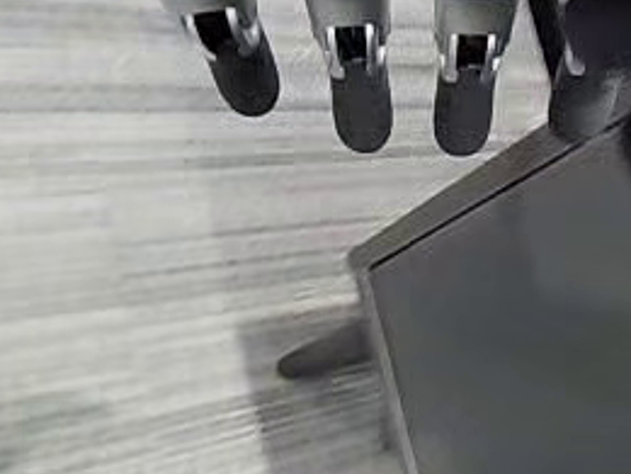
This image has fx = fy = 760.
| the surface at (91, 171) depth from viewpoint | 0.645 m. |
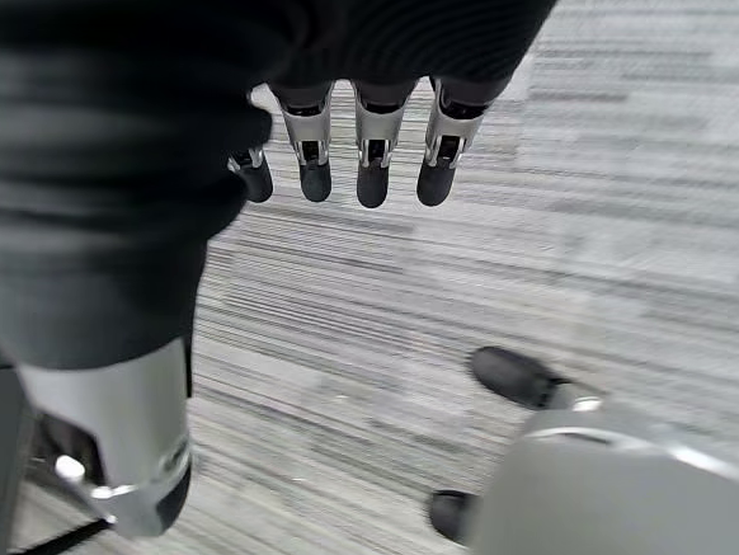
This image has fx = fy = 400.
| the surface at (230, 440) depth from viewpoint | 0.733 m. |
